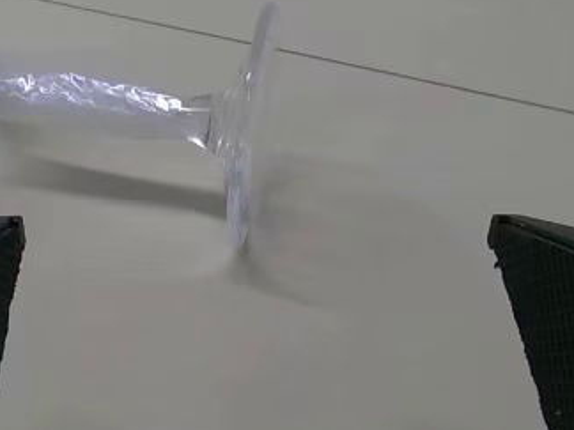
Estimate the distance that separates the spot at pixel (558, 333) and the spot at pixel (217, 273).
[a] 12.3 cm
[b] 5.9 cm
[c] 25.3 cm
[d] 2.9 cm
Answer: a
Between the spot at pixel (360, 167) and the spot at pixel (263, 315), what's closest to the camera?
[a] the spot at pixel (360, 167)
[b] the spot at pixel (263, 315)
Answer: b
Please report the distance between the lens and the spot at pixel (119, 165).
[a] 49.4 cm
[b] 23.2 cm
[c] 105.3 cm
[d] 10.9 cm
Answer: b
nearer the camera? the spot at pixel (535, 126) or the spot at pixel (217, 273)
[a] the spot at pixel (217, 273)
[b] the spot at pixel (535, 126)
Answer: a
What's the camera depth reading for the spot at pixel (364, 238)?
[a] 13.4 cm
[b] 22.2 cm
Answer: b
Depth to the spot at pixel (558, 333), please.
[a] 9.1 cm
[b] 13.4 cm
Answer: a
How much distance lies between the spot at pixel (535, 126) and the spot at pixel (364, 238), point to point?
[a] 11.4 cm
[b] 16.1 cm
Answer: a
